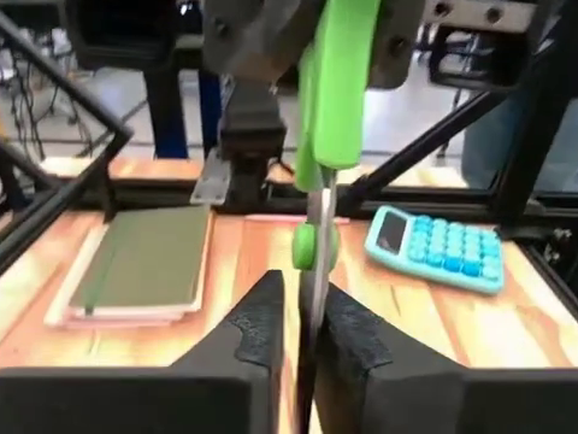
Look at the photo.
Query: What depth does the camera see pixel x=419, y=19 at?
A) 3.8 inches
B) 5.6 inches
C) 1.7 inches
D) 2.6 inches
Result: B)
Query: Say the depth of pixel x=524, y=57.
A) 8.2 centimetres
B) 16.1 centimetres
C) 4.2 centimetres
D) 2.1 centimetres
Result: B)
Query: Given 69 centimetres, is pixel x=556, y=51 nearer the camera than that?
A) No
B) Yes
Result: B)
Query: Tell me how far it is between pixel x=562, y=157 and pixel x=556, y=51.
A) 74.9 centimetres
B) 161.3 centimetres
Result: A)
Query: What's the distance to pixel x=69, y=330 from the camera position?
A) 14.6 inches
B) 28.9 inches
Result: A)
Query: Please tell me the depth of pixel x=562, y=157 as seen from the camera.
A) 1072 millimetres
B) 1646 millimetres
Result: A)
